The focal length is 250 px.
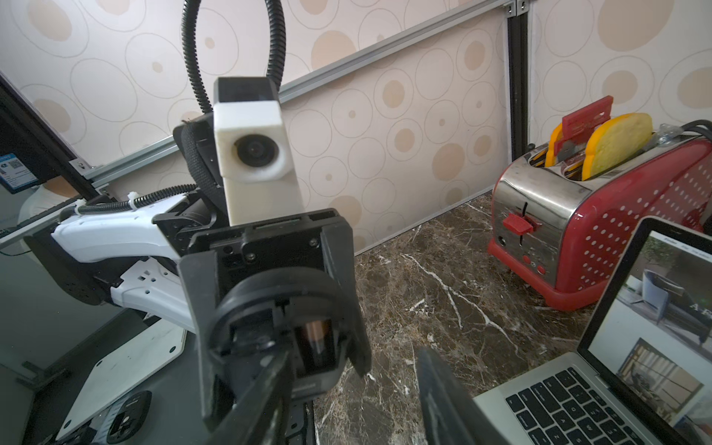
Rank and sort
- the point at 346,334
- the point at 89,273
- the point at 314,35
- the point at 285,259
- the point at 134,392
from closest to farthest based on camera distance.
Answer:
1. the point at 346,334
2. the point at 285,259
3. the point at 89,273
4. the point at 314,35
5. the point at 134,392

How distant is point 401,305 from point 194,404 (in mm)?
465

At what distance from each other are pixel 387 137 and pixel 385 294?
0.371 meters

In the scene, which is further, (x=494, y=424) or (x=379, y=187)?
(x=379, y=187)

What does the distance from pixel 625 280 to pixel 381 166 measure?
508 millimetres

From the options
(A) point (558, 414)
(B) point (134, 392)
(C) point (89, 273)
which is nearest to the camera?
(A) point (558, 414)

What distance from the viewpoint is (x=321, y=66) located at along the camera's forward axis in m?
0.549

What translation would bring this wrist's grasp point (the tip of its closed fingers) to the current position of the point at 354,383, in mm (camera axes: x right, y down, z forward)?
(-1, 213, 339)

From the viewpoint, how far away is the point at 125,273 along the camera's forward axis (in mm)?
362

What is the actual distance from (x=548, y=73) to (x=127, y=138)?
3.132 feet

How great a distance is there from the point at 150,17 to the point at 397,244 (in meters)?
0.675

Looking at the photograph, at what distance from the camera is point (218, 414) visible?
9.6 centimetres

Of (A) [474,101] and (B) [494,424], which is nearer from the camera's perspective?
(B) [494,424]

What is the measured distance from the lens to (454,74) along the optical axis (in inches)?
24.67

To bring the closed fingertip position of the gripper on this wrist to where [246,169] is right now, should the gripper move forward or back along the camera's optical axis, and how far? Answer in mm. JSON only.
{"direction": "forward", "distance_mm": 32}

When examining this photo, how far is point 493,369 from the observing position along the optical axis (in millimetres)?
375

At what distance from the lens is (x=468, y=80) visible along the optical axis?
2.107 feet

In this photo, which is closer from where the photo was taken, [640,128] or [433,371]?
[433,371]

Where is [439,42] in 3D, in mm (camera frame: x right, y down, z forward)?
(200, -393, 587)

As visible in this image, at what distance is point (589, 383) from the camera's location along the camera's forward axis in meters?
0.320

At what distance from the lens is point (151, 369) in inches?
23.89

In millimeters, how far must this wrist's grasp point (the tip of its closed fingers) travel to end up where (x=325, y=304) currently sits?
24

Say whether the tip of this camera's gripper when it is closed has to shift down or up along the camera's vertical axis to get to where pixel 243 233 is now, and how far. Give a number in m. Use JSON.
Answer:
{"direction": "up", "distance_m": 0.043}

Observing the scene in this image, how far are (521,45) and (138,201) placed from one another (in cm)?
81.5

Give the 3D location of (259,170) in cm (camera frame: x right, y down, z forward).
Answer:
(-5.0, -2.4, 13.0)

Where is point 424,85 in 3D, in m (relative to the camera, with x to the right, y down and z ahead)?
(0.173, -0.316, 0.620)

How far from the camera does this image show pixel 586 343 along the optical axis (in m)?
0.334
